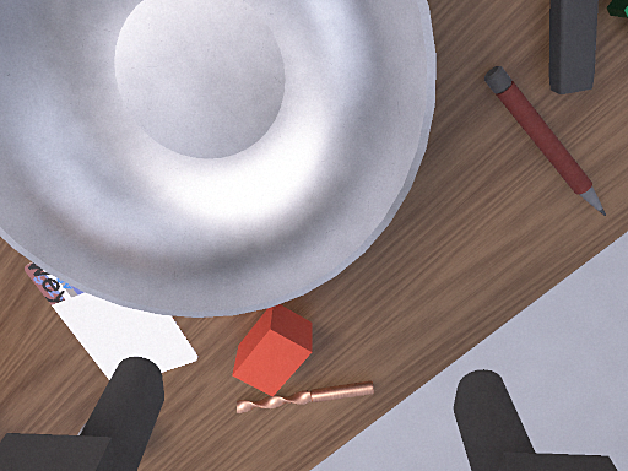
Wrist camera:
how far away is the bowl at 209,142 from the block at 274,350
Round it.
Looks like 0.10 m.
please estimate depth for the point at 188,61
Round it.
About 0.21 m from the camera.
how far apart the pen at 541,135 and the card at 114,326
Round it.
About 0.23 m.
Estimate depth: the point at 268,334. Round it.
Looks like 0.25 m.
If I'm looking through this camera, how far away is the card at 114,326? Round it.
It's 0.27 m away.
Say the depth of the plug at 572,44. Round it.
0.20 m from the camera.
